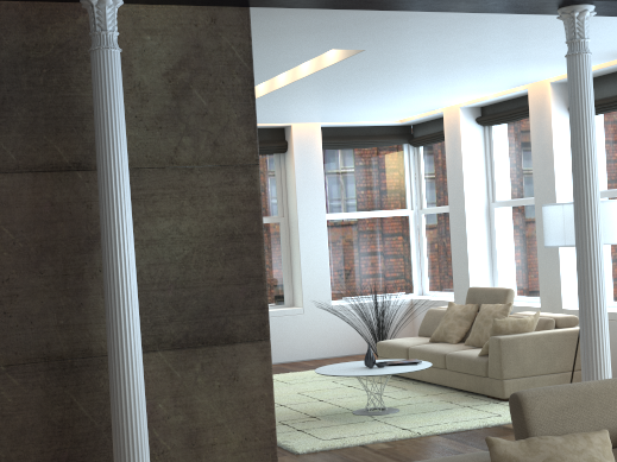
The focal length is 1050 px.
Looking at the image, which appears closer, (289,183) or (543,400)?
(543,400)

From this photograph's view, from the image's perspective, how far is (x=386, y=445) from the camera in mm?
7728

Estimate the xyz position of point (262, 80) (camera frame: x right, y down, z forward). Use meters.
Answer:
(-0.41, -1.35, 9.45)

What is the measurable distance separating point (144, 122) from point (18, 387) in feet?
5.15

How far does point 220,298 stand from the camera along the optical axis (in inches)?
233

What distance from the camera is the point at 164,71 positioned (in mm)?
5843

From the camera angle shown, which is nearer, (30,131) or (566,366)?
(30,131)

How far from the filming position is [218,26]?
596 cm

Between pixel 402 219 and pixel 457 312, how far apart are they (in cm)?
357

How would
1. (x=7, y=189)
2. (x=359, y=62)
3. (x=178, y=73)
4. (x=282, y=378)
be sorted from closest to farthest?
(x=7, y=189), (x=178, y=73), (x=359, y=62), (x=282, y=378)

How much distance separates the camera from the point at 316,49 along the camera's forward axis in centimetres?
806

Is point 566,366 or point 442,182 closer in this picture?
point 566,366

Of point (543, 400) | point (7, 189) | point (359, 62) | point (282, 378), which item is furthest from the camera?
point (282, 378)

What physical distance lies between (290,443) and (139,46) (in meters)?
3.48

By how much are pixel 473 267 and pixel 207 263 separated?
7.12m

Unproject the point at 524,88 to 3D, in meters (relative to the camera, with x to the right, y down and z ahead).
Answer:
(2.30, -1.52, 11.24)

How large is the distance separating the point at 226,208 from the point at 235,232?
145 mm

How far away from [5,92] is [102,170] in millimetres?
675

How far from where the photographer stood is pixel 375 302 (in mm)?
12345

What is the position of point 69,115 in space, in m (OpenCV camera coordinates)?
(-1.27, -0.61, 5.64)

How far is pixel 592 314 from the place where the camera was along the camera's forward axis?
650cm

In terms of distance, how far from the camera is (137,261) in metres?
5.75

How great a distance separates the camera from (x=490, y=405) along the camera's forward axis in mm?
9069
